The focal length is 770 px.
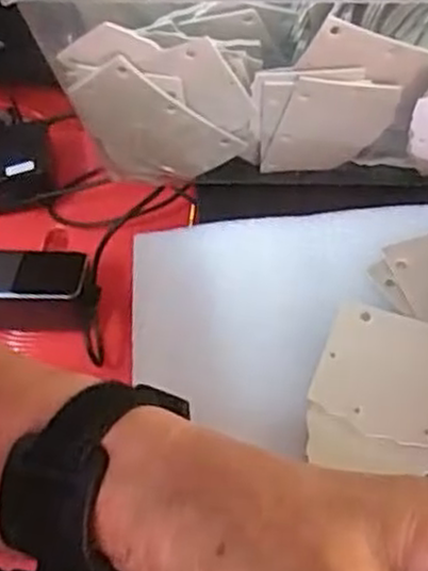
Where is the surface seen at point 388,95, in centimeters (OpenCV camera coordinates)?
(8.3, -9.1, 35.5)

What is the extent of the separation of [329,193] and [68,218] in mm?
433

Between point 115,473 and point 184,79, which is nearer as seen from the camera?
point 115,473

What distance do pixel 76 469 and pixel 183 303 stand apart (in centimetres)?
15.1

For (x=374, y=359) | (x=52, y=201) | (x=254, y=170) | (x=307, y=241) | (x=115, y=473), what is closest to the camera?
(x=115, y=473)

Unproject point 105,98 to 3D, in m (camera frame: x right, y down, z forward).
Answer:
(-0.053, -0.091, 0.373)

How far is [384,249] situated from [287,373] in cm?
7.8

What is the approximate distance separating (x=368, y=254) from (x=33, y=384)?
0.182 m

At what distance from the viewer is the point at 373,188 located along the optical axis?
41.3cm

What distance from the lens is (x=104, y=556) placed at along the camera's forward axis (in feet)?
0.798

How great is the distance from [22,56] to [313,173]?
0.573m

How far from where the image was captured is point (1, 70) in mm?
892

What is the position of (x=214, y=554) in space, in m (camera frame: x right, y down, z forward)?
(0.001, 0.064, 0.202)

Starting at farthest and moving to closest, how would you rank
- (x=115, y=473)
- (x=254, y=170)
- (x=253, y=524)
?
(x=254, y=170) > (x=115, y=473) > (x=253, y=524)

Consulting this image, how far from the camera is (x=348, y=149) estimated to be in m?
0.405

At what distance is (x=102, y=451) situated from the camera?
0.243 meters

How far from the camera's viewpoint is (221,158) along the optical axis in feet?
1.317

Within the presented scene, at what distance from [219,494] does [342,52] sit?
0.680 ft

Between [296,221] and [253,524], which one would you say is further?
[296,221]

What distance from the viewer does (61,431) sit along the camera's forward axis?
0.250 meters

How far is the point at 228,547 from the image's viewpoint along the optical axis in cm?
20.1

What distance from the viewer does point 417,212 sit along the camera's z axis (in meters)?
0.393

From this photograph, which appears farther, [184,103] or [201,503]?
[184,103]
